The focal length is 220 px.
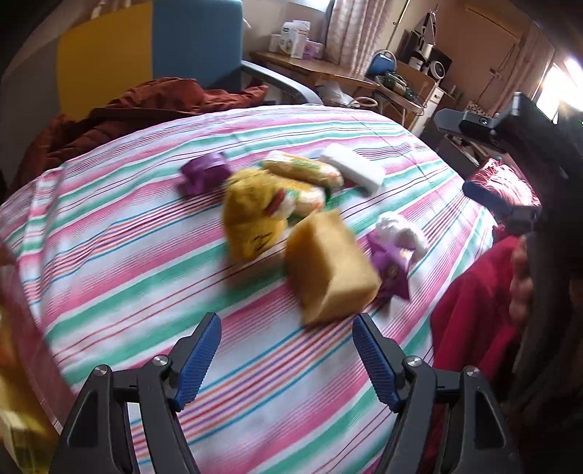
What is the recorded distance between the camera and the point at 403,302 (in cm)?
20.8

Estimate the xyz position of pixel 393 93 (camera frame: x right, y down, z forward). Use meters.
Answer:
(0.790, -1.187, 1.201)

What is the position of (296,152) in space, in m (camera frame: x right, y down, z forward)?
(0.015, -0.158, 0.321)

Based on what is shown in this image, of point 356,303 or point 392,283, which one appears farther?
point 392,283

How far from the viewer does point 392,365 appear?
7.0cm

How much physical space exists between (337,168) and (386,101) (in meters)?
1.624

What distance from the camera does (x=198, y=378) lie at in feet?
0.254

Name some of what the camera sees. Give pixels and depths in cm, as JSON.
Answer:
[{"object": "purple snack packet", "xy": [390, 268], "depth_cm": 19.4}, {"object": "tan sponge block", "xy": [332, 268], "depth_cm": 15.3}]

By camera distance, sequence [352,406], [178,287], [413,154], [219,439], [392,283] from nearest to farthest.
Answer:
[219,439]
[352,406]
[178,287]
[392,283]
[413,154]

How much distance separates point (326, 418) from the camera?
0.442 feet

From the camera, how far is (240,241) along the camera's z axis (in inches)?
7.03

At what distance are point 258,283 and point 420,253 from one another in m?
0.176

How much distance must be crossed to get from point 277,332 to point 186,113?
44.1cm

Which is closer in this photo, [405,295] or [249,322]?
[249,322]

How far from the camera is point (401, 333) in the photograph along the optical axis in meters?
0.187

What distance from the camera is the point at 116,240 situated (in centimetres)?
17.7

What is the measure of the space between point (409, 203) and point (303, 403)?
31.9 centimetres

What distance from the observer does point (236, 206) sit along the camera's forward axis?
168 millimetres
